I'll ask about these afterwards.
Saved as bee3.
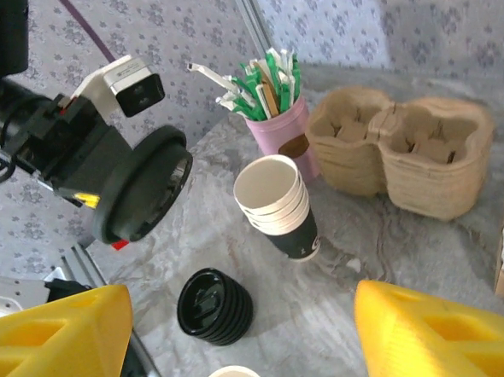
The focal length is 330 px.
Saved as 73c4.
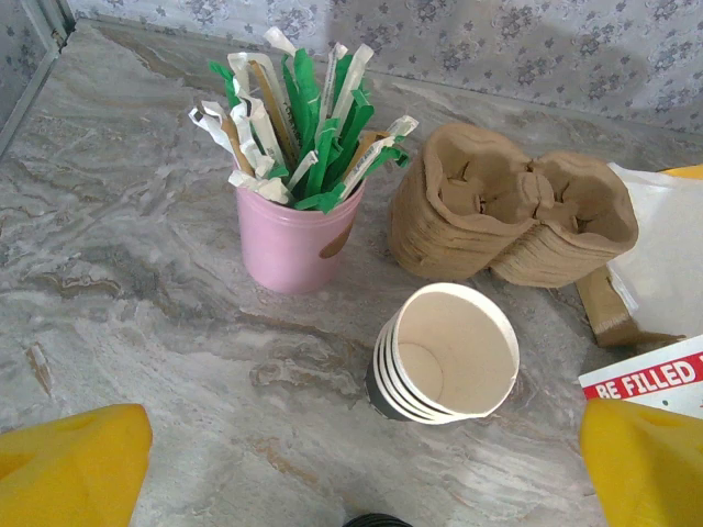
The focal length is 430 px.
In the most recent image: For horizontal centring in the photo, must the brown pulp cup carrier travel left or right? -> left
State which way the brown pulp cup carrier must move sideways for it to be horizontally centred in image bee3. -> left
